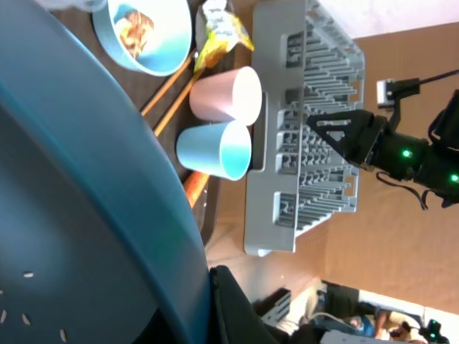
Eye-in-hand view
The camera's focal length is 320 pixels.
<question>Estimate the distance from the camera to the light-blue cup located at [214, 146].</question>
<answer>40.2 cm</answer>
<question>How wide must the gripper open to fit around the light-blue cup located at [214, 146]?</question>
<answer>6.6 cm</answer>
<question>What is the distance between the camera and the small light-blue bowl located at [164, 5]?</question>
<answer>38.7 cm</answer>
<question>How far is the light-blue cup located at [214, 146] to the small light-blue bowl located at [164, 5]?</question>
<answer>18.3 cm</answer>
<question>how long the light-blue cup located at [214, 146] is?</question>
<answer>10.3 cm</answer>
